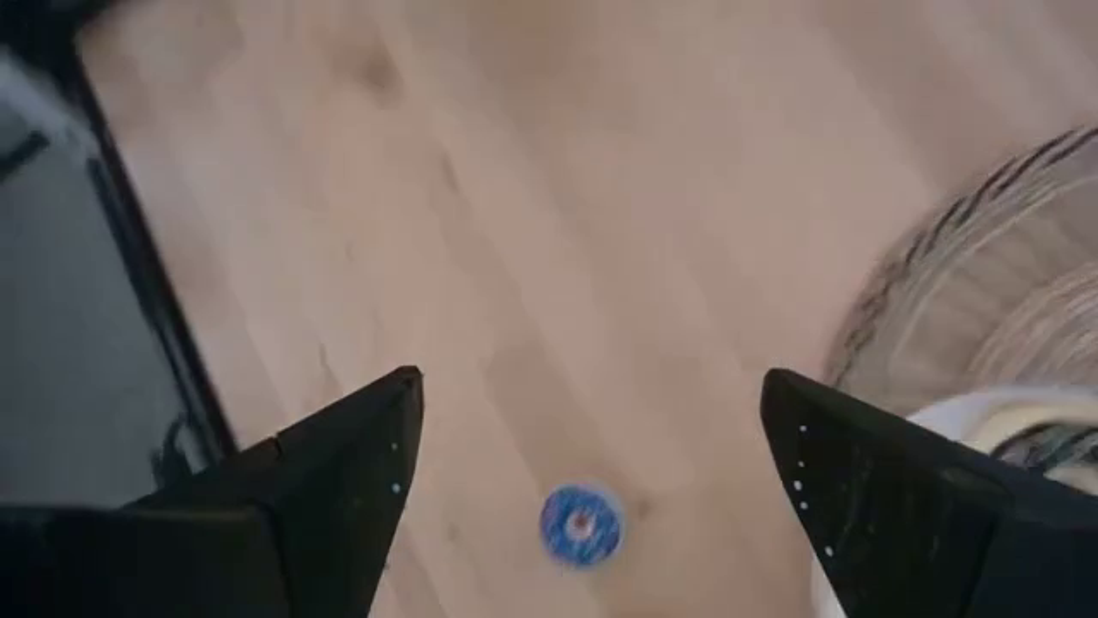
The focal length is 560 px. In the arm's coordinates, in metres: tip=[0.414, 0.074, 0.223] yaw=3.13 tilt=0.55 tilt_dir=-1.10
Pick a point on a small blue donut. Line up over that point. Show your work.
Small blue donut: pixel (580, 512)
Where the gripper would land: (670, 386)
Offset right in the picture ≈ -0.051 m
Offset up in the picture ≈ -0.072 m
Picture right, in the arm's axes = (cos(yaw), sin(yaw)) = (cos(3.13), sin(3.13)) = (-1.000, 0.012)
Picture up, in the arm's axes = (-sin(yaw), cos(yaw)) = (-0.012, -1.000)
Move = offset right × picture right + offset up × picture up = -0.051 × (-1.000, 0.012) + (-0.072) × (-0.012, -1.000) = (0.052, 0.071) m
Target = tip + move = (0.414, 0.074) + (0.052, 0.071) = (0.466, 0.145) m
Length of the move = √(0.052² + 0.071²) = 0.088 m
Lined up before the move (within 0.02 m)? 0.088 ≥ 0.02, so no
